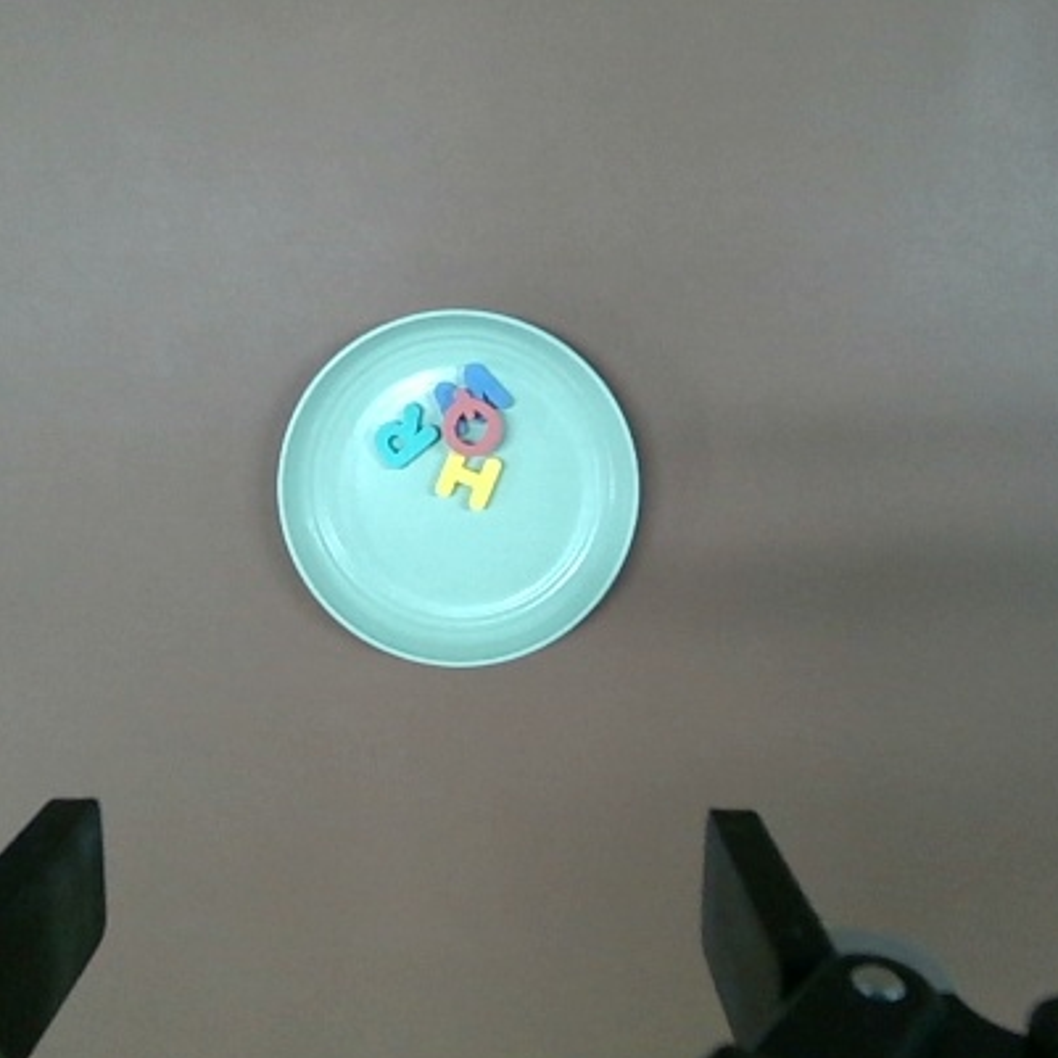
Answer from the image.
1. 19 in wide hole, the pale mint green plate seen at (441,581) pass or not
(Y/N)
Y
